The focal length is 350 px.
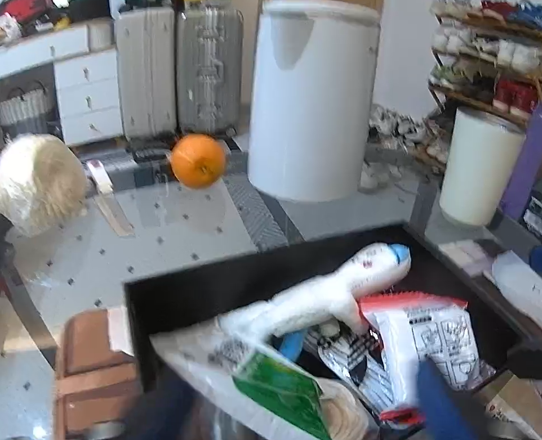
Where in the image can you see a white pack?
(427, 344)

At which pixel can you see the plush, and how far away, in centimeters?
(337, 288), 16.9 centimeters

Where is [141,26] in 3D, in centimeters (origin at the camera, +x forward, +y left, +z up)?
(144.5, 65.6, 97.6)

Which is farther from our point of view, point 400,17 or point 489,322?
point 400,17

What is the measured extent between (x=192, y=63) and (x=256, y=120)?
1.494 meters

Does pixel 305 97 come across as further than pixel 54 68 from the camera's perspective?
No

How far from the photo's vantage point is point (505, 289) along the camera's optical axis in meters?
0.266

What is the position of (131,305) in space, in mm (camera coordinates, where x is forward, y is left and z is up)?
(148, 65, -38)

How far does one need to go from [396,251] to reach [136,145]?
1.825 metres

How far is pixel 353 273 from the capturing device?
0.576 feet

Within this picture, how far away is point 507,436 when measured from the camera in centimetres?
5.5

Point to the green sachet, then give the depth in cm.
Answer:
(264, 390), 11.6 cm

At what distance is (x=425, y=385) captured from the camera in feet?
0.292

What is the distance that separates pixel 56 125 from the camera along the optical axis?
1.605m

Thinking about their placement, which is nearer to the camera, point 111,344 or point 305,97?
point 111,344

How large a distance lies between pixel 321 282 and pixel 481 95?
1.677m

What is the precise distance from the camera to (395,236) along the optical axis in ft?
0.706

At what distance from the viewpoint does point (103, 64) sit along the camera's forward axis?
4.919ft

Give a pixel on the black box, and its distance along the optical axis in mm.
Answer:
(252, 277), 188 mm

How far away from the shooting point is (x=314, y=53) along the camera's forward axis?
12.26 inches

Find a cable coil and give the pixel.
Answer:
(342, 417)

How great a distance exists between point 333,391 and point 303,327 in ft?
0.118
